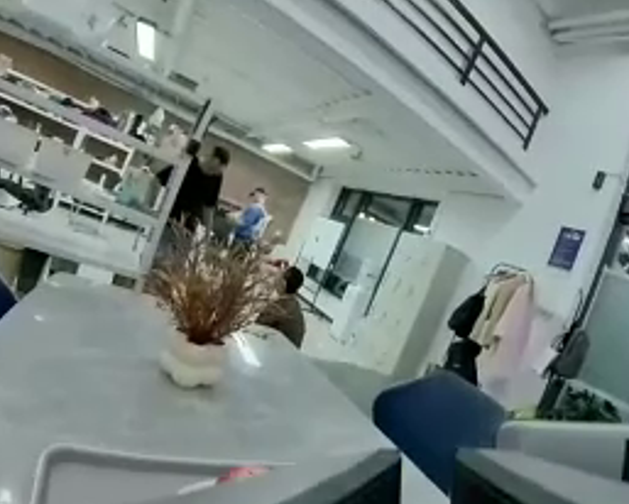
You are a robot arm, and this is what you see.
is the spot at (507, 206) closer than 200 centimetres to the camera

No

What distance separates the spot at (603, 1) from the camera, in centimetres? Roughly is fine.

Its depth is about 313 centimetres.

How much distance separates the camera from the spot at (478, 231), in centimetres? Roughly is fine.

408 centimetres or so.

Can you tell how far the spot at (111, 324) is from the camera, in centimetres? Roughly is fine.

73 centimetres.

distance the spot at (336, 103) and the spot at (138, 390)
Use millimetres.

Around 3943 millimetres.

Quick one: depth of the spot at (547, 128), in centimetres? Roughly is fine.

About 368 centimetres.

